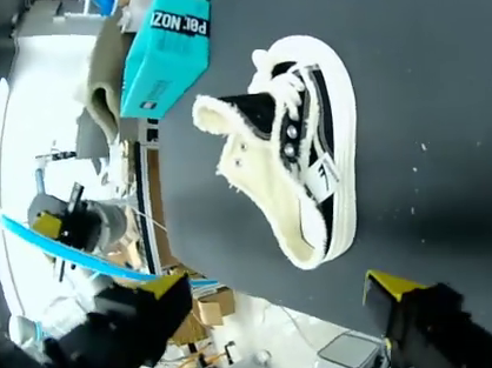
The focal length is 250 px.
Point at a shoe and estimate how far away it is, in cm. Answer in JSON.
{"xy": [288, 151], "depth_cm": 20.4}
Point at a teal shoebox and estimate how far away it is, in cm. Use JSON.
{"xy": [168, 55], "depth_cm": 42.5}
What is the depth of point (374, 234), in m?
0.24
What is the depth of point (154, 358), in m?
0.06
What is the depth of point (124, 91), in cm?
66.4
